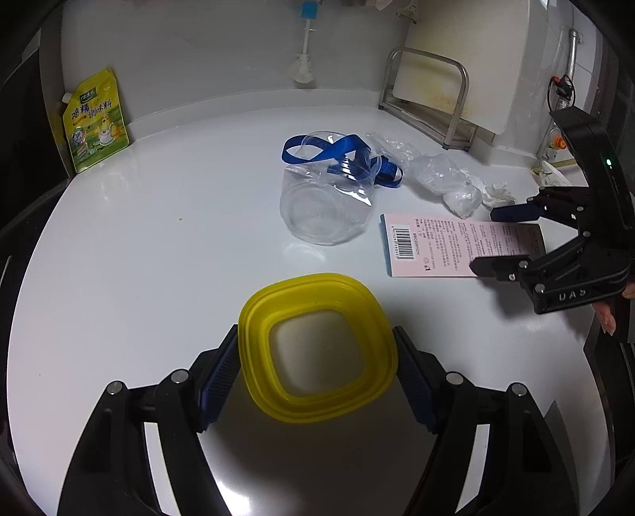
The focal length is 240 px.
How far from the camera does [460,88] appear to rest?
27.0 cm

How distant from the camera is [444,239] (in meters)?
0.181

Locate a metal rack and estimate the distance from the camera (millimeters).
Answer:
(429, 95), 339 millimeters

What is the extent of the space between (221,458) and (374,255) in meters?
0.167

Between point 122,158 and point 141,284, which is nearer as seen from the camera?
point 141,284

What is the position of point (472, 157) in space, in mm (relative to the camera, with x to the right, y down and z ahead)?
(295, -208, 361)

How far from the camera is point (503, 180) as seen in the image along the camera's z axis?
326 millimetres

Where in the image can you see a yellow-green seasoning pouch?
[95,119]

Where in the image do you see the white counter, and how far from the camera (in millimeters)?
(139, 246), 165 millimeters

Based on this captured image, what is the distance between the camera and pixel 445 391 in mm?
67

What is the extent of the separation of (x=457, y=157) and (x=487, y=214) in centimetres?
16.5

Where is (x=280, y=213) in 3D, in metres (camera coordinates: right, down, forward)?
(-0.028, -0.040, 0.181)

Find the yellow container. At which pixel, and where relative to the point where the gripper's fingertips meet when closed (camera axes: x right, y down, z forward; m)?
[318,347], offset (0.000, 0.011, 0.002)

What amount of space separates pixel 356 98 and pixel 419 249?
448 millimetres

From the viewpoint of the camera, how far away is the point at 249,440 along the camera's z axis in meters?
0.096

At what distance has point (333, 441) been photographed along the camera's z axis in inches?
3.95

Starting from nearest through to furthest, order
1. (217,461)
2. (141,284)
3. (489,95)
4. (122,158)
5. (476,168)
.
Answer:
1. (217,461)
2. (141,284)
3. (489,95)
4. (122,158)
5. (476,168)

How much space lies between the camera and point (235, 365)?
9.8 centimetres

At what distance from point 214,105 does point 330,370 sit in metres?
0.463

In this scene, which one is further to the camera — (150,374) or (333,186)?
(333,186)

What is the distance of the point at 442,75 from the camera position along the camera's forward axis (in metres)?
0.289
